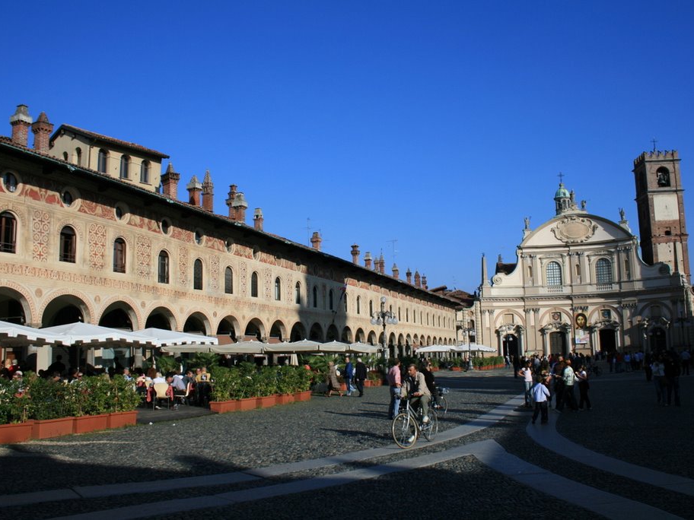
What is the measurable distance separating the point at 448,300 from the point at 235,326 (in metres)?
43.7

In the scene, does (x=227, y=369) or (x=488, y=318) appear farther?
(x=488, y=318)

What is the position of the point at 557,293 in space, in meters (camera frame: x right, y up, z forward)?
(22.87, -3.60, 71.26)

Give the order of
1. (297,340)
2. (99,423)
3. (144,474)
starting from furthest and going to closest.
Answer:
(297,340)
(99,423)
(144,474)

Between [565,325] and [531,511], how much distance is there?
66.8m

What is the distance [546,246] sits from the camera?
237 feet

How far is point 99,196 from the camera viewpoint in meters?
24.1

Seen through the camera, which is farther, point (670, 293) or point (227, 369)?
point (670, 293)

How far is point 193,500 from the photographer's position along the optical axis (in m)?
7.91

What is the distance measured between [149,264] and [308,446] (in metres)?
16.1

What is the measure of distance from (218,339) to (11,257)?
8728 mm

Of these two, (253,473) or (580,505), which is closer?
(580,505)

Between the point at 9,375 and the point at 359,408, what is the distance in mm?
10226

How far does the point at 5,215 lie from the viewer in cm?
2068

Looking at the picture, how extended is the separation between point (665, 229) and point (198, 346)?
63714 millimetres

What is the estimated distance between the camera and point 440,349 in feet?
161

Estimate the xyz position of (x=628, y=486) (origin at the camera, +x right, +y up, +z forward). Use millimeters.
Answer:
(3501, -2821, 8120)

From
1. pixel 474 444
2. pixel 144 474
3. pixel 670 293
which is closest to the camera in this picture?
pixel 144 474

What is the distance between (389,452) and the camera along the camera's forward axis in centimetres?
1156

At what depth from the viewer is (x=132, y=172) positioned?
115 feet

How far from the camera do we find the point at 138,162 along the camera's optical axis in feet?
116

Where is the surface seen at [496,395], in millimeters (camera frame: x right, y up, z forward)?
(5927, -5385, 26032)

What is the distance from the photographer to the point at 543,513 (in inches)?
275
